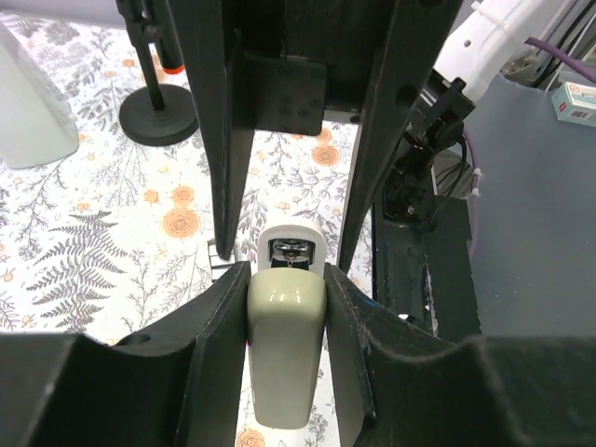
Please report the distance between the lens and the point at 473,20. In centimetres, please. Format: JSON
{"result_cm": 36.4}

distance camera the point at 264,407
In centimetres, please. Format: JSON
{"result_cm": 15.0}

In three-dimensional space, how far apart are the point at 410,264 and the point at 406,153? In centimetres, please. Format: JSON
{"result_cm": 14.5}

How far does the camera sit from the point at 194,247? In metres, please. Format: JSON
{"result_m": 0.426}

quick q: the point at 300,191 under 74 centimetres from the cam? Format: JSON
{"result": true}

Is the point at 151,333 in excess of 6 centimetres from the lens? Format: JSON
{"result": true}

